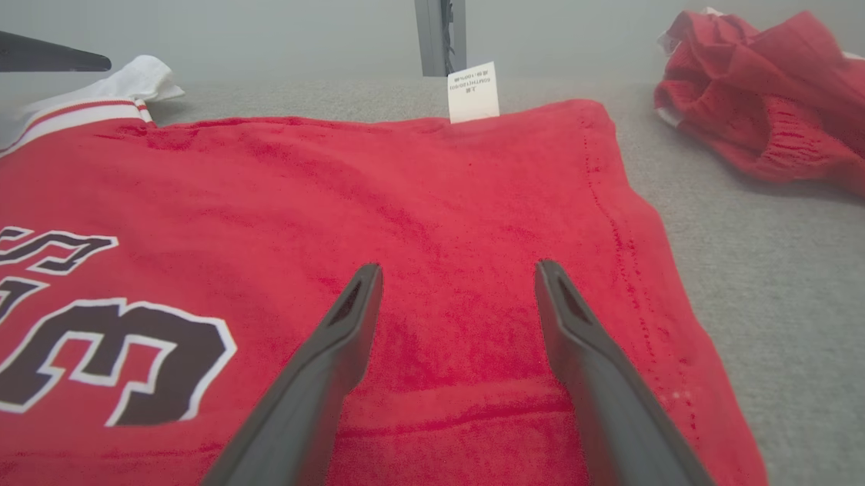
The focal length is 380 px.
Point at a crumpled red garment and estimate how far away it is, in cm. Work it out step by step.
Location: (799, 101)
Edges: (792, 180), (828, 31)
Apparent size = sqrt((828 - 792)^2 + (180 - 31)^2) = 153 px
Physical size: about 5.9 cm
Distance from the camera = focal length * physical size / apparent size = 380 * 5.9 / 153 = 14.7 cm
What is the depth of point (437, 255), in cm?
13.9
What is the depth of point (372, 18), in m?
0.536
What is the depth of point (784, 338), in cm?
11.5
